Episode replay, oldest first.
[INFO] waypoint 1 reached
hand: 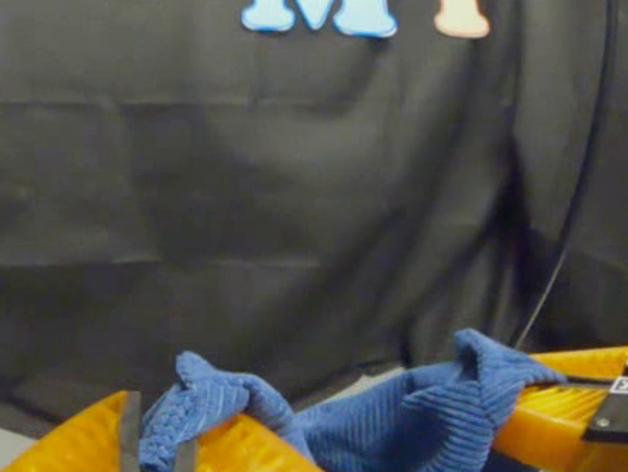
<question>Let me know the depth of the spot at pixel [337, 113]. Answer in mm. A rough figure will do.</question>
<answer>It's about 558 millimeters away.</answer>
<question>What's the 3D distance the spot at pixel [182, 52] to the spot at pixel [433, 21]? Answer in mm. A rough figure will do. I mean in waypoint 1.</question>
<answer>My estimate is 325 millimeters.</answer>
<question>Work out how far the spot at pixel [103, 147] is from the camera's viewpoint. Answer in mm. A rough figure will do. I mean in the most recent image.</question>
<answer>The camera is 486 millimeters from the spot at pixel [103, 147].</answer>
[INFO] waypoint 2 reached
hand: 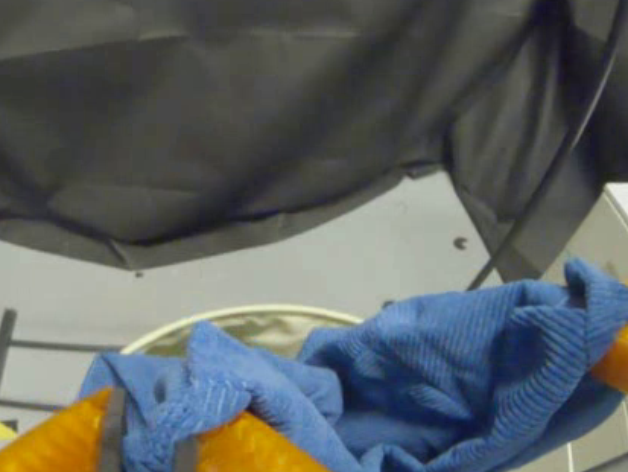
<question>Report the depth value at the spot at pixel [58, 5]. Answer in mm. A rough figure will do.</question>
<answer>The camera is 604 millimeters from the spot at pixel [58, 5].</answer>
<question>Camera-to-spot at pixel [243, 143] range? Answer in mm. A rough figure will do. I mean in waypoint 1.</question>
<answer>The depth is 537 millimeters.</answer>
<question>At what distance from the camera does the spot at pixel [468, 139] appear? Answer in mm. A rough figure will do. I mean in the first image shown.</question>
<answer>That's 646 millimeters.</answer>
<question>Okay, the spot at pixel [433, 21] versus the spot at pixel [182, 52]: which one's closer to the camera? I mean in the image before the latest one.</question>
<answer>Pretty sure it's the spot at pixel [182, 52].</answer>
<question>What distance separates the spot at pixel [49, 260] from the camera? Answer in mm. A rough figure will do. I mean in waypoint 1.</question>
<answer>Somewhere near 531 millimeters.</answer>
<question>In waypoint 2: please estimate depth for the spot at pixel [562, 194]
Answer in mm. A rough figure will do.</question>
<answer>Maybe 1215 millimeters.</answer>
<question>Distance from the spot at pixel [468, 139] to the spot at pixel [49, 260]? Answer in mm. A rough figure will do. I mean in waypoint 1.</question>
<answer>Roughly 577 millimeters in a straight line.</answer>
